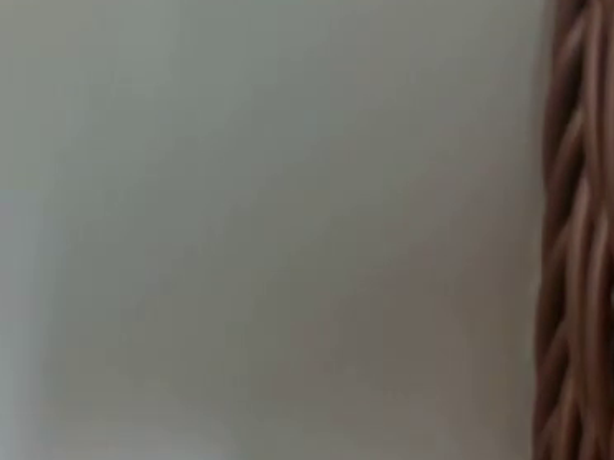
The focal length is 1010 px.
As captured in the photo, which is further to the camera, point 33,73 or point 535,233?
point 535,233

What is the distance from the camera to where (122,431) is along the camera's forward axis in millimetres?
128

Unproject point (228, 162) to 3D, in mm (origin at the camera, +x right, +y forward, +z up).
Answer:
(-10, 126, 8)

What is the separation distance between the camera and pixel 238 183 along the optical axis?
12.7 cm

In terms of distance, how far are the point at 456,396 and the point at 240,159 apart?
0.047 metres

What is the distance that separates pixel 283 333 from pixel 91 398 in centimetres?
2.6

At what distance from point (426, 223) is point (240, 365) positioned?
32mm

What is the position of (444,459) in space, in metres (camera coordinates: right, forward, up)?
(0.020, 0.146, -0.033)

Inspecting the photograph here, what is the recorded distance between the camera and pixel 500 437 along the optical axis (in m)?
0.148

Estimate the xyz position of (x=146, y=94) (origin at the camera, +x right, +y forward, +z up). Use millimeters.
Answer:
(-19, 121, 16)

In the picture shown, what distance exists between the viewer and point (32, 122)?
117 millimetres

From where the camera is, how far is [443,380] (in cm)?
14.3

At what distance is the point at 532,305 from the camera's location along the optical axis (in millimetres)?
146

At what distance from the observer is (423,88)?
13.3cm

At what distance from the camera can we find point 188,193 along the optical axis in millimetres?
125

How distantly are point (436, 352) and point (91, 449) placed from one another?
4.9 cm

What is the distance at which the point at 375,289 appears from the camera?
0.137m

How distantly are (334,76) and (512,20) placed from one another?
2.5cm

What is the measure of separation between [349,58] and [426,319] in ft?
0.123
